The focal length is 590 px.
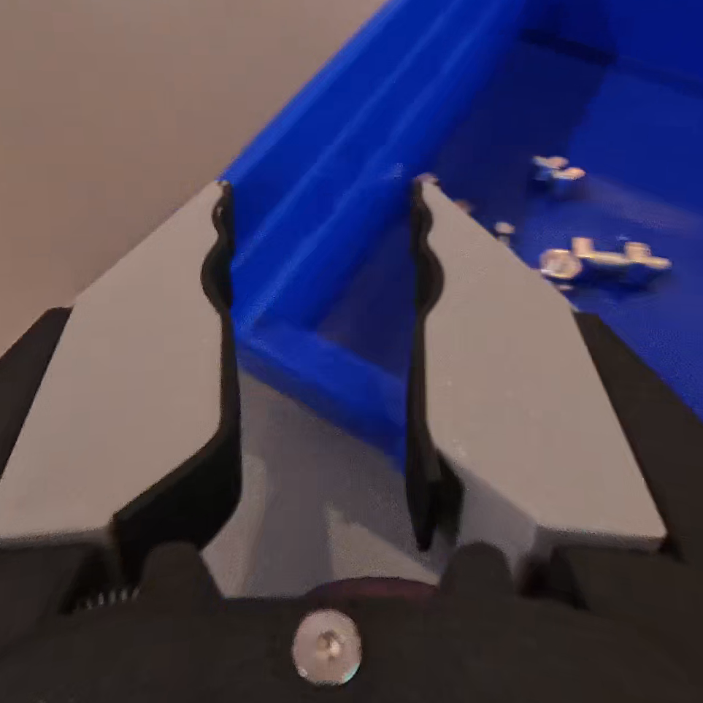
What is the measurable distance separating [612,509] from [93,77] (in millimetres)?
352

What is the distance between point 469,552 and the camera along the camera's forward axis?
0.066 meters

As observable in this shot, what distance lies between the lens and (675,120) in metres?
0.301

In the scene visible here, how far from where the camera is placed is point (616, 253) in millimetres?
247

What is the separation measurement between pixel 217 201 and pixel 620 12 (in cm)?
29.9

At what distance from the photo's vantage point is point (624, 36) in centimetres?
31.2

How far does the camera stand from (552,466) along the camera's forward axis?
0.244 ft

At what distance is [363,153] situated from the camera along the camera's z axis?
0.209 metres

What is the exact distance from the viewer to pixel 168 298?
3.70 inches

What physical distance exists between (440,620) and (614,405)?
1.57 inches

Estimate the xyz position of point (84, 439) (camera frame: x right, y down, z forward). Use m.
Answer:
(-0.033, 0.010, 0.074)

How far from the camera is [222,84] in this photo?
1.025 ft

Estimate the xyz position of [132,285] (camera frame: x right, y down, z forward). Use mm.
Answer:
(-37, -12, 96)

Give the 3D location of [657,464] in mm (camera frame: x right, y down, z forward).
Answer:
(36, 12, 75)

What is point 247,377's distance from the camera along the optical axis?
0.776 feet
